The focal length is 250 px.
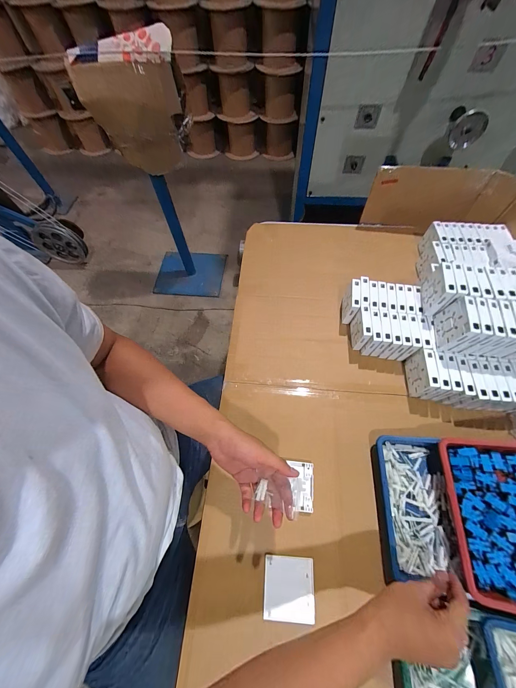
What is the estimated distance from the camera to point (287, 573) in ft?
1.49

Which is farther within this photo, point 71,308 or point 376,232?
point 376,232

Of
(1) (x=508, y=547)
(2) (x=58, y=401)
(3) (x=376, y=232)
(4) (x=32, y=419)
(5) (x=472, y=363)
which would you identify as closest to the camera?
(4) (x=32, y=419)

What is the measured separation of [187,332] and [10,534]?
1.39 metres

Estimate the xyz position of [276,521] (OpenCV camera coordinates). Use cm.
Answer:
(2.7, 26.1, 36.7)

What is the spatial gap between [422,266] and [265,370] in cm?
55.5

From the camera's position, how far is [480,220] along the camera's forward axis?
0.75m

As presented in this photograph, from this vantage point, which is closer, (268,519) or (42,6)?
(268,519)

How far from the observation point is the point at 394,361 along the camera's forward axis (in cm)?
62.9

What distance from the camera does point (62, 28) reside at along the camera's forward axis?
1.58 meters

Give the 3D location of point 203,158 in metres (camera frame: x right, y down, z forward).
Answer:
(-0.503, -1.717, 2.302)

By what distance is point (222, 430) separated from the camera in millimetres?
399

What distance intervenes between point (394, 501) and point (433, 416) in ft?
0.69

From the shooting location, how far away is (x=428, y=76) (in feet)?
2.90

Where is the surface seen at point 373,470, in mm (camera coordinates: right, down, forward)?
(241, 265, 522)

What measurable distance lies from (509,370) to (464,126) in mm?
1005

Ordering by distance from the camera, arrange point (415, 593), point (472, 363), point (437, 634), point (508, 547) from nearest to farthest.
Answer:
1. point (437, 634)
2. point (415, 593)
3. point (508, 547)
4. point (472, 363)

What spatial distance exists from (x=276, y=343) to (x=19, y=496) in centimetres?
54.5

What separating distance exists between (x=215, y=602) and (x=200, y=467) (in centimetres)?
21.9

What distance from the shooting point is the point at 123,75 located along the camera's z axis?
78.1cm

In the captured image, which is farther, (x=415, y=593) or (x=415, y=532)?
(x=415, y=532)

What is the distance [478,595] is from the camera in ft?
1.25

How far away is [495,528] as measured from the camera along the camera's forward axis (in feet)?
1.35
